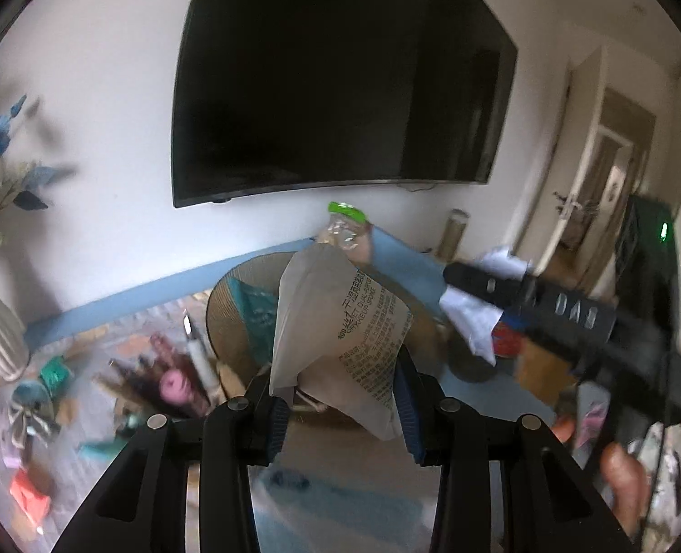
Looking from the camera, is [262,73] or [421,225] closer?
[262,73]

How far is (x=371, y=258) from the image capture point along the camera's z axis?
53.7 centimetres

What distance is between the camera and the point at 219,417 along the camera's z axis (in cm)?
6.6

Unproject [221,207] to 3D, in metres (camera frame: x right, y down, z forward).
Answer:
(-0.199, -0.115, 0.428)

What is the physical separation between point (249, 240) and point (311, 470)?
409mm

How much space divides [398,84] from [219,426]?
1.698ft

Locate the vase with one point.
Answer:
(1,331)

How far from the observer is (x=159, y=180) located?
12.88 inches

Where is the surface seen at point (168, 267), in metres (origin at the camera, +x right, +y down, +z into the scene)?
(-0.292, -0.016, 0.410)

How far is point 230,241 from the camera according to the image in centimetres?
47.6

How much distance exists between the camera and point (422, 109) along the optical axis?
46.7cm

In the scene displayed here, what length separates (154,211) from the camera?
0.345 m

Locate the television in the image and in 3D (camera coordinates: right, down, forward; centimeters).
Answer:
(341,90), at (0.1, -26.8, 33.8)

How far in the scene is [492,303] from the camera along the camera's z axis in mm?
148

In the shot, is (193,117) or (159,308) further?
(159,308)

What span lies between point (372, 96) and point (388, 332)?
41.2 centimetres

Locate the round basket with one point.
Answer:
[237, 303]

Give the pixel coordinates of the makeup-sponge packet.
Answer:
(341, 335)

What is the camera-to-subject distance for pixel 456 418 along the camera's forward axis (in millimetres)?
67

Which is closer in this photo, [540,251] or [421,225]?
[421,225]

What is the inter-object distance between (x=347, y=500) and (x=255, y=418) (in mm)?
169
